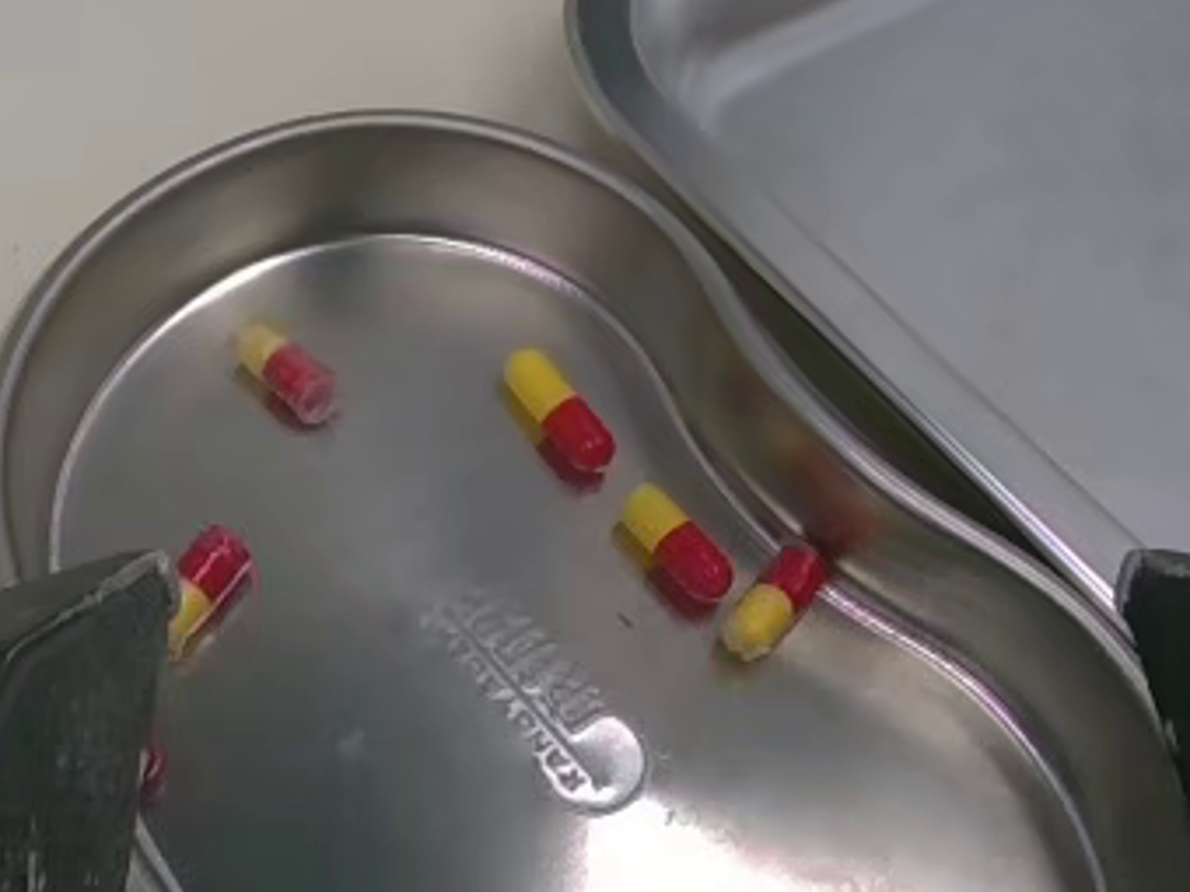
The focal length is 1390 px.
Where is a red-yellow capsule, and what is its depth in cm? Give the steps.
Pixel: (677, 550)
Opposite edges: (627, 504), (723, 600)
Size in pixels = √((723 − 627)² + (600 − 504)²) = 136 px
True size ≈ 2.0 cm
Depth = focal length × true size ÷ size in pixels = 1390 × 2.0 ÷ 136 = 20.4 cm
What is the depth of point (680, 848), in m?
0.180
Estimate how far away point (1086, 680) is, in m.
0.180
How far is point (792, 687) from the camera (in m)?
0.193
